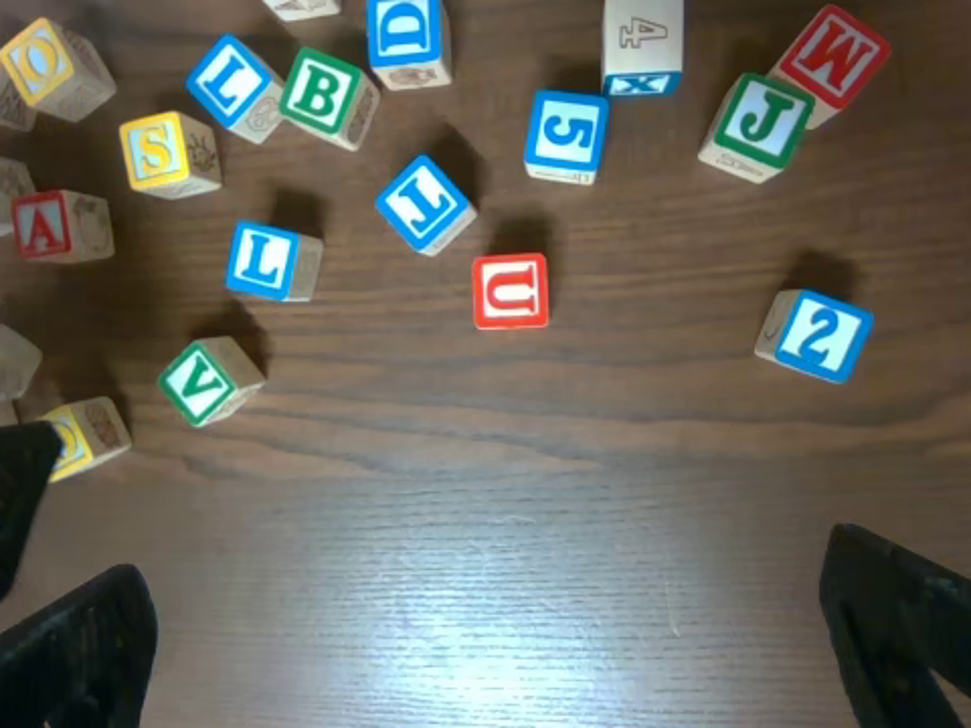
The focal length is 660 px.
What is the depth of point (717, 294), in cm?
28.8
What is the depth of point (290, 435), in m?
0.33
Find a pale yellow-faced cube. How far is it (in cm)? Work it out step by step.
Location: (87, 423)
Edge pixels: (70, 405), (93, 465)
Size in pixels = √((93 − 70)² + (465 − 405)²) = 64 px
True size ≈ 3.1 cm
Distance from the camera = focal length × true size / size in pixels = 660 × 3.1 / 64 = 32.0 cm
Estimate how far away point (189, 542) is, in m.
0.34
